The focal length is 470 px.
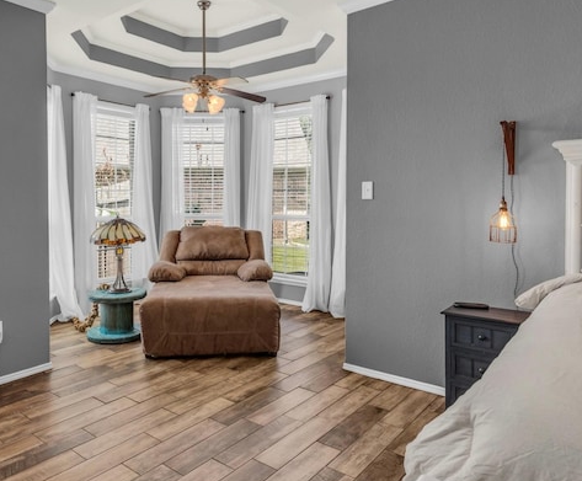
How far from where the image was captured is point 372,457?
226cm

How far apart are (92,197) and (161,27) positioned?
186 centimetres

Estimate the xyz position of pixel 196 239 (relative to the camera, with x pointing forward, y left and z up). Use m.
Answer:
(4.63, 0.91, 0.02)

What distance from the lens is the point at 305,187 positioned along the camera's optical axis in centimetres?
526

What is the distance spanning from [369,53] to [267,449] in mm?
2536

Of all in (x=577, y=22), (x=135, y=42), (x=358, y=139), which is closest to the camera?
(x=577, y=22)

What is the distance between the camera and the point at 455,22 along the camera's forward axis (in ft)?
9.06

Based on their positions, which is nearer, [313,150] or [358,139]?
[358,139]

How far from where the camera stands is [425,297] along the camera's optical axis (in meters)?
3.02

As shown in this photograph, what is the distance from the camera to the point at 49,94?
453 centimetres

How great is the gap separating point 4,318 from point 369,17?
10.6 feet

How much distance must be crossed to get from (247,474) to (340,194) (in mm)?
3193

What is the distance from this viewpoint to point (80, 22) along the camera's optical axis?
3.73 metres

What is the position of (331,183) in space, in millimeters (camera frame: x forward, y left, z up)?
(4963, -440, 610)

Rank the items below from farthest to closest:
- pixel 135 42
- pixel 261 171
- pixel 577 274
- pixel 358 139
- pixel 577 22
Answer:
pixel 261 171, pixel 135 42, pixel 358 139, pixel 577 22, pixel 577 274

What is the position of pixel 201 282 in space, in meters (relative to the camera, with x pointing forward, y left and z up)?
(4.15, 0.77, -0.35)

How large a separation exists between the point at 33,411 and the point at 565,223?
10.4 feet

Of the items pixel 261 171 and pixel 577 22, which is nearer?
pixel 577 22

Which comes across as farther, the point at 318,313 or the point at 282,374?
the point at 318,313

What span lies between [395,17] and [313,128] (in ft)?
6.74

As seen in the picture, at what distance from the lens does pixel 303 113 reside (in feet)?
17.0

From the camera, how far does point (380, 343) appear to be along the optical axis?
128 inches

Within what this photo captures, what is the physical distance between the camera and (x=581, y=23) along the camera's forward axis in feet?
7.62
